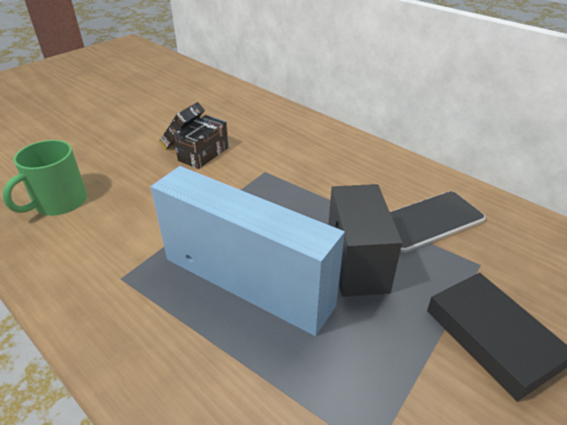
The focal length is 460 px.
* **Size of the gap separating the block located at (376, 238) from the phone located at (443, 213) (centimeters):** 1.0 cm
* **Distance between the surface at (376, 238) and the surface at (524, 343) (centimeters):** 17.7 cm
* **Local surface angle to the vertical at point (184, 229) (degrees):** 0°
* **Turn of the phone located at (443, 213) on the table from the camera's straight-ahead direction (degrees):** 64°
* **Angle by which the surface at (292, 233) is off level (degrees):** 0°
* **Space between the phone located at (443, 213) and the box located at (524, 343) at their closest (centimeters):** 8.1 cm
